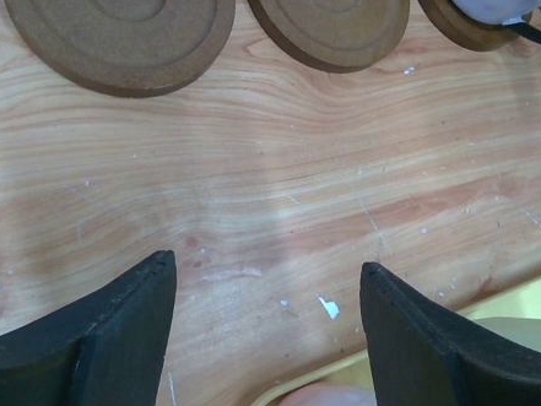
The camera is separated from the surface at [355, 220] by 28 centimetres.
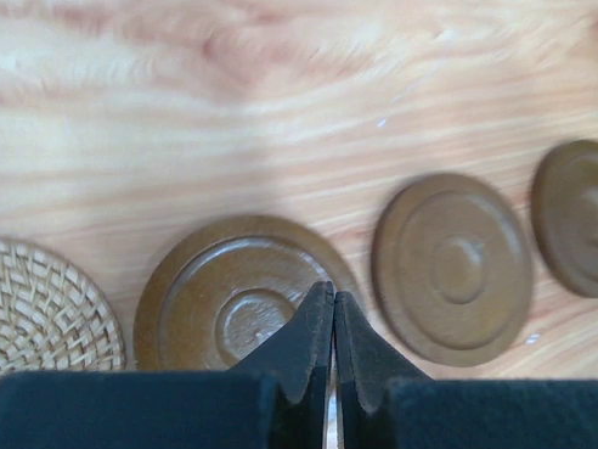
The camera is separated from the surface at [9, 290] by 19 centimetres.
